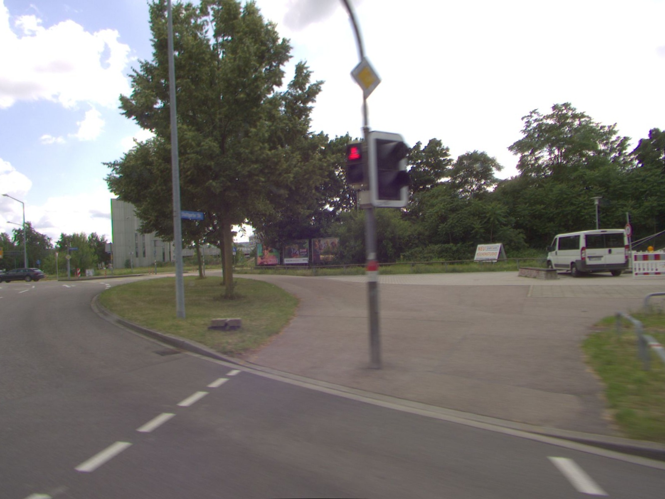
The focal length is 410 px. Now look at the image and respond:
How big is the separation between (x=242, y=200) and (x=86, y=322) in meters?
6.98

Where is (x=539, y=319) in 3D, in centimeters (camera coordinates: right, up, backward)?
(448, -145, -899)

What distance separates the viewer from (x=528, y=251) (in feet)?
127

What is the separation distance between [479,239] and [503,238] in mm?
2103

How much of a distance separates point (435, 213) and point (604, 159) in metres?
16.5

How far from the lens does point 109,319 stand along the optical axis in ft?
36.6

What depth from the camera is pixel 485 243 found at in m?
40.8

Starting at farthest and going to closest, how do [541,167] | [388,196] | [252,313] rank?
[541,167], [252,313], [388,196]

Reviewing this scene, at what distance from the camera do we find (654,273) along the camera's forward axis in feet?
56.9

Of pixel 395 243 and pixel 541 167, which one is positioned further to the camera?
pixel 541 167

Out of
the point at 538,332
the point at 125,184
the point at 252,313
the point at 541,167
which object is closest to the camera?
the point at 538,332

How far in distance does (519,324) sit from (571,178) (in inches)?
1802

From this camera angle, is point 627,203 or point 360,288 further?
point 627,203

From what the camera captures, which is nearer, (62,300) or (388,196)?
(388,196)

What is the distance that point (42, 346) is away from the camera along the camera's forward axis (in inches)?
302

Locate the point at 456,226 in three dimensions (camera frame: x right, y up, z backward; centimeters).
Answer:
(1226, 223, -4085)

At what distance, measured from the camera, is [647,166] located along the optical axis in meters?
37.2

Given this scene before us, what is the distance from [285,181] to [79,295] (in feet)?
41.3

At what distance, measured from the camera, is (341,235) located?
41190 millimetres

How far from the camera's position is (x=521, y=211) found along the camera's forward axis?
42.3m

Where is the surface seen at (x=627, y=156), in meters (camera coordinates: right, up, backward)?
(33.60, 10.09, -48.01)

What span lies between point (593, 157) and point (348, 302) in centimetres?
3863

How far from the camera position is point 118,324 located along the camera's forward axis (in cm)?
1042
